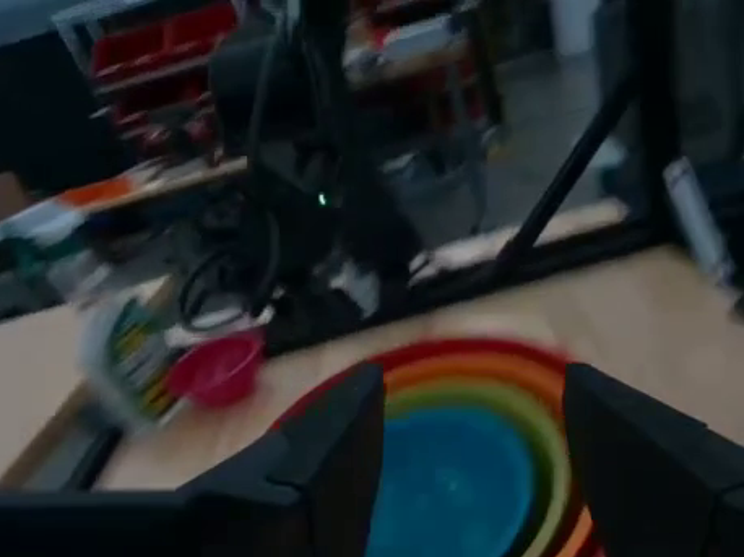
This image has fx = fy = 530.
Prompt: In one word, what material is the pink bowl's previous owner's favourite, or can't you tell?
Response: Unknown

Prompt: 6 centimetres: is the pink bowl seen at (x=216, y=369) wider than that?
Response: yes

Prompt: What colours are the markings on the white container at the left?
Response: Green and yellow

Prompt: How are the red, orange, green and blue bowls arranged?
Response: They are nested one inside another.

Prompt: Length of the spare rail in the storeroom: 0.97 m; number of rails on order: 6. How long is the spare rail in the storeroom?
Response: 0.97 m

